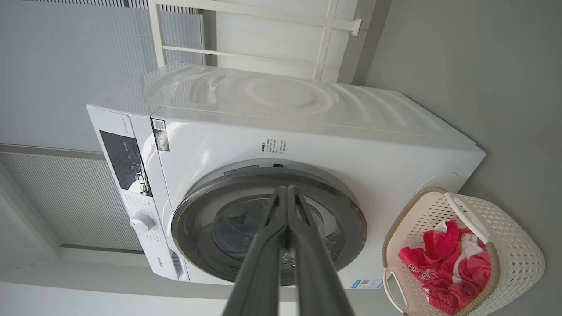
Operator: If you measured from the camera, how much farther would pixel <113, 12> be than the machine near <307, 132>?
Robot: Around 642 millimeters deeper.
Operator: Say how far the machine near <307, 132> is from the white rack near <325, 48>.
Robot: approx 853 millimeters
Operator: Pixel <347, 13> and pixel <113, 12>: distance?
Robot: Estimated: 1202 millimeters.
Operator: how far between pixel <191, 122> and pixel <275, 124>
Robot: It's about 157 millimeters.
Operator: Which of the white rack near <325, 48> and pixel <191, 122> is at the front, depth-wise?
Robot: Pixel <191, 122> is nearer.
